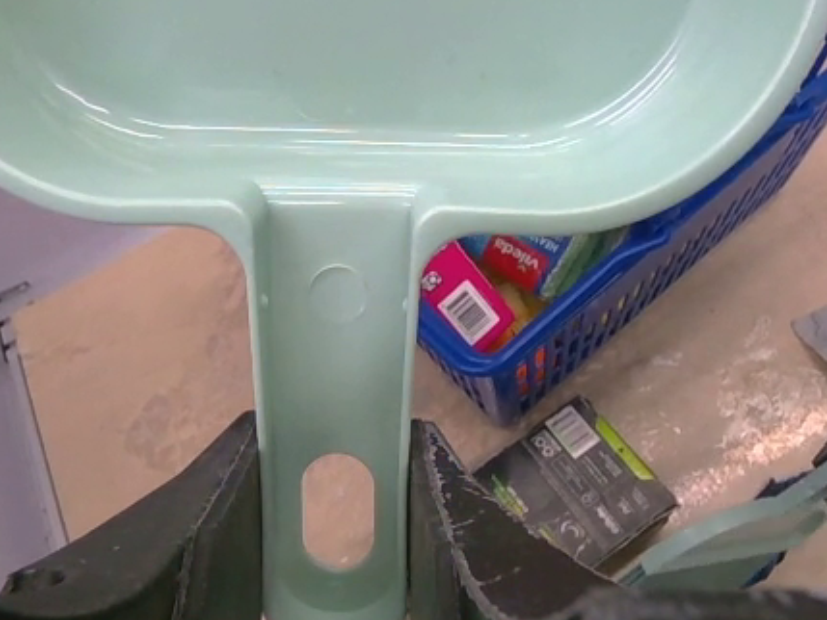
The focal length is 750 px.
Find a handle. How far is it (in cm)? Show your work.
Location: (332, 278)
Endpoints: (259, 428), (407, 428)
Apparent size = 407 − 259 = 148 px
Physical size ≈ 2.5 cm
Depth = focal length × physical size ÷ apparent size = 750 × 2.5 ÷ 148 = 12.7 cm
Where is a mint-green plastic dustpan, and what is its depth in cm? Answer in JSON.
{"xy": [344, 56], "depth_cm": 13.1}
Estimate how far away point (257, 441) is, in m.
0.125
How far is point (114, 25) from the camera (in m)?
0.129
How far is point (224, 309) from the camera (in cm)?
69.0
